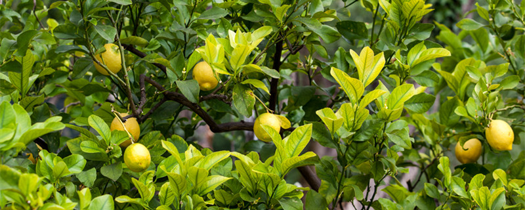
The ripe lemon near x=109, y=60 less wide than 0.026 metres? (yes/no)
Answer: No.
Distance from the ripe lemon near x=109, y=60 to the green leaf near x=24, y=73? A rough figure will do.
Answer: A straight line from the green leaf near x=24, y=73 to the ripe lemon near x=109, y=60 would be 0.2 metres long.
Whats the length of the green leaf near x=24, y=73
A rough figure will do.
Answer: At full length, the green leaf near x=24, y=73 measures close to 0.1 metres.
